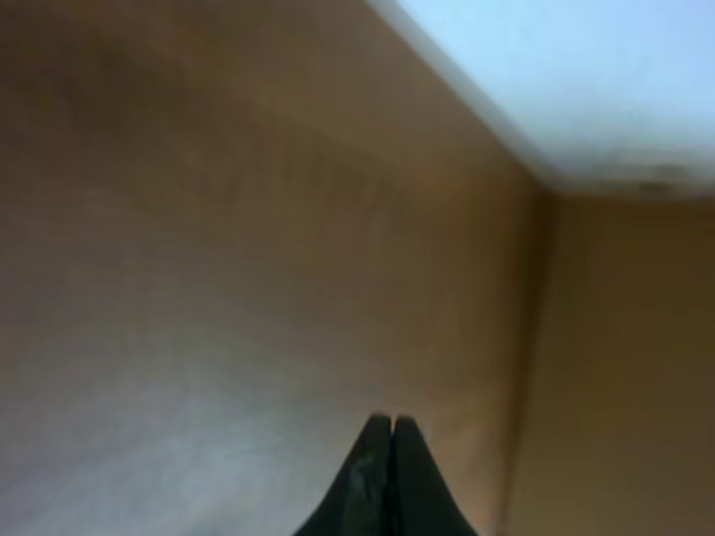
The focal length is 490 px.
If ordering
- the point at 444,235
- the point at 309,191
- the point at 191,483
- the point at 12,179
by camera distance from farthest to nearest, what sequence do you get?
1. the point at 444,235
2. the point at 309,191
3. the point at 191,483
4. the point at 12,179

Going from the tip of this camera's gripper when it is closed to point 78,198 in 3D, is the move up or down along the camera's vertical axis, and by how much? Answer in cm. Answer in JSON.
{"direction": "up", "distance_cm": 7.2}

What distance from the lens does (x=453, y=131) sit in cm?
64.8

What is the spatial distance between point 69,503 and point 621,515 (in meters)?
1.017

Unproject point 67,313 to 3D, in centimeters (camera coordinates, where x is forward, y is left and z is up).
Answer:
(27.8, 15.7, -2.5)

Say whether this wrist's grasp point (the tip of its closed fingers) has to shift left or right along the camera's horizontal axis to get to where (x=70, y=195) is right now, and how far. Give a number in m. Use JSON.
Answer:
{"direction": "left", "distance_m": 0.161}

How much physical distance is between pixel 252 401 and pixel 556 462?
859 mm

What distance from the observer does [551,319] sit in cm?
106.0

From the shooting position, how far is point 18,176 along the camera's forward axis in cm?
25.2

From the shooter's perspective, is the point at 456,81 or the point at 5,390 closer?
the point at 5,390

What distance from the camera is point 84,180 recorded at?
277mm

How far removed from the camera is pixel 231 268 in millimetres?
368

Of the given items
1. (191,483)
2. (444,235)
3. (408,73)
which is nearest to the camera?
(191,483)

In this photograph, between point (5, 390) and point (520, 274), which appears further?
point (520, 274)

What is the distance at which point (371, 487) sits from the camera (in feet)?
0.214

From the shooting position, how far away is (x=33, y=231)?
26.1 centimetres

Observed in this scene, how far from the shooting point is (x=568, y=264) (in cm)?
105.4

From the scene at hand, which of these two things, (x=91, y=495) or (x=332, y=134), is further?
(x=332, y=134)

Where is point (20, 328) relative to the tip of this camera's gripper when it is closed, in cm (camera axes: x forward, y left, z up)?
(16.6, 17.9, 0.3)

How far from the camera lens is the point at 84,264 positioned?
0.282 m

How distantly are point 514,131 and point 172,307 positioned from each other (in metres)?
0.571

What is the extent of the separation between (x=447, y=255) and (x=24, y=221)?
0.515 m

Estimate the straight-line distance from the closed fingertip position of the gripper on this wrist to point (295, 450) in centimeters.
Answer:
38.7

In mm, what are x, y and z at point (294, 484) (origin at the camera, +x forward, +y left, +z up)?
(456, 58, -202)

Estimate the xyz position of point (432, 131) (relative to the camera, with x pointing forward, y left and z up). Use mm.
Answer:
(600, -95, 171)

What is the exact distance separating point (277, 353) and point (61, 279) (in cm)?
18.4

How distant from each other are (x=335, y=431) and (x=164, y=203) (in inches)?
11.61
